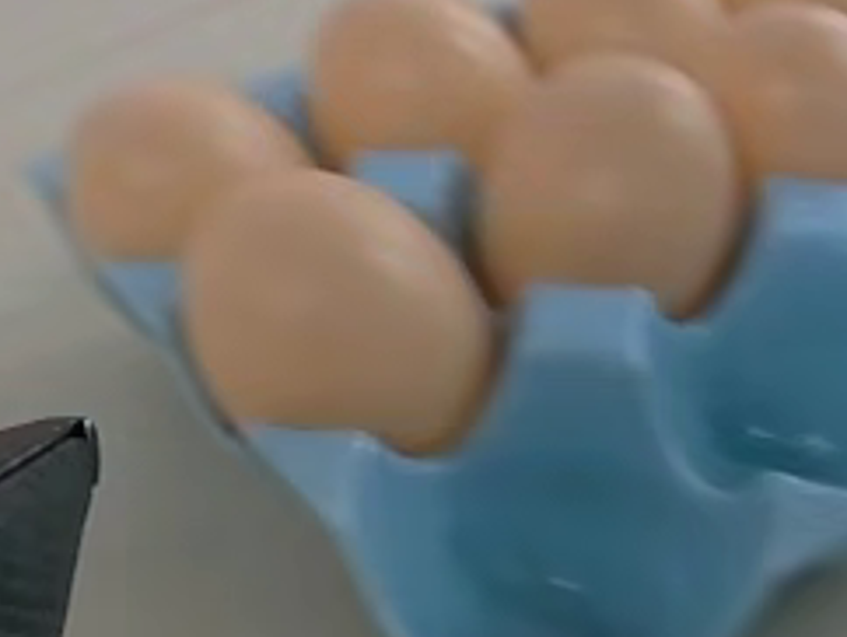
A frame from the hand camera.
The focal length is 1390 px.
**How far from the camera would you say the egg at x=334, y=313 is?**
183 millimeters

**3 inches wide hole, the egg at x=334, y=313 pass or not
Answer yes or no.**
yes

